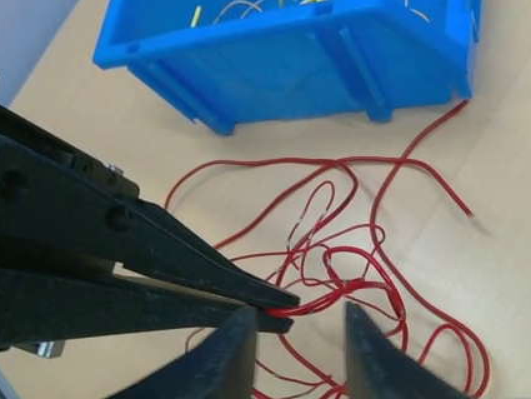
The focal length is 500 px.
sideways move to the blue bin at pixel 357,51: Right 2.9 cm
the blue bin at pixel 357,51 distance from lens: 27.5 cm
